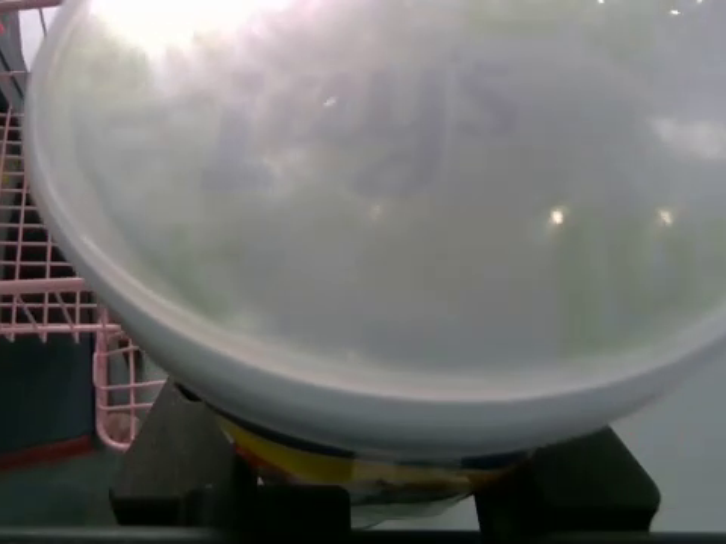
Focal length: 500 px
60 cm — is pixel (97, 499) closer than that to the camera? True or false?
false

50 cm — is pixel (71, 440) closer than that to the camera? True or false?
false

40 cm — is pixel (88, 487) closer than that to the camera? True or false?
false

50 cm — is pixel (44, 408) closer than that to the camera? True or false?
false

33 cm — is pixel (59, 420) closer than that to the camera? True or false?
false

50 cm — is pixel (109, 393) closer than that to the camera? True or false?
false

